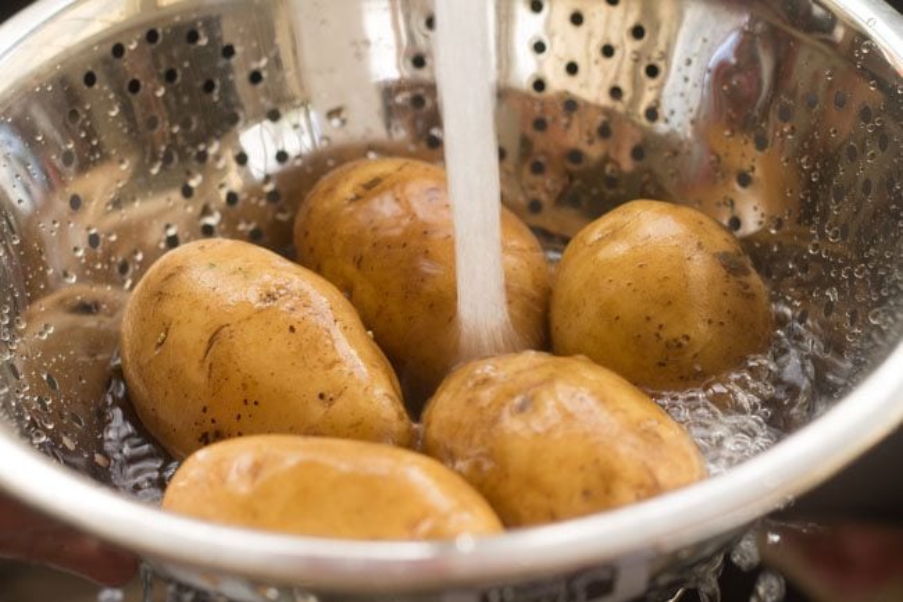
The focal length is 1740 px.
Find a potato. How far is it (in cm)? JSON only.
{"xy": [327, 491], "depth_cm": 46.2}
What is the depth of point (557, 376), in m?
0.51
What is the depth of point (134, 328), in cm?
58.1
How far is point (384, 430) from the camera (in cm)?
53.5
